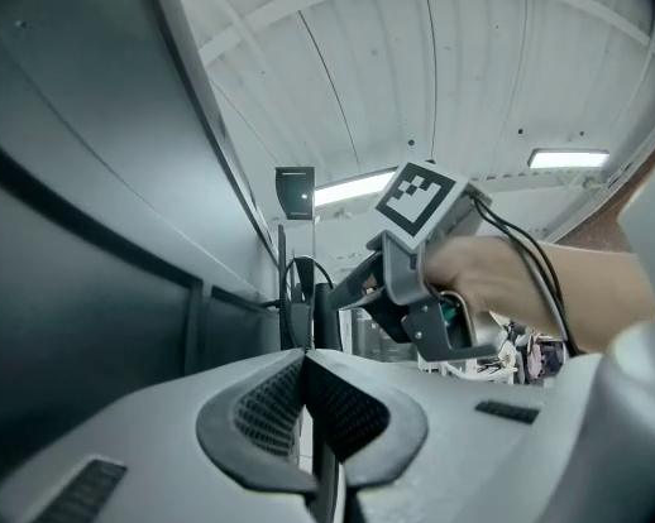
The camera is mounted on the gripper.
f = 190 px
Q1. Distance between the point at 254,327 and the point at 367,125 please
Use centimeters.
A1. Roughly 171.5 cm in a straight line.

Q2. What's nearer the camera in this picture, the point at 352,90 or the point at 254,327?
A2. The point at 254,327 is closer.

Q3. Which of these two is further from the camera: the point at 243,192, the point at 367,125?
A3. I'd go with the point at 367,125.

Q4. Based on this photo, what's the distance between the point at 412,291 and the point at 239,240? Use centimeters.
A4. It's about 21.9 cm.

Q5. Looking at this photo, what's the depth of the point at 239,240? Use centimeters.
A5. Its depth is about 24.3 cm.

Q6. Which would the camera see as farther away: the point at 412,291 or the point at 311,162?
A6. I'd go with the point at 311,162.

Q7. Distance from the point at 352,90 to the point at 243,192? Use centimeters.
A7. Approximately 144.3 cm.

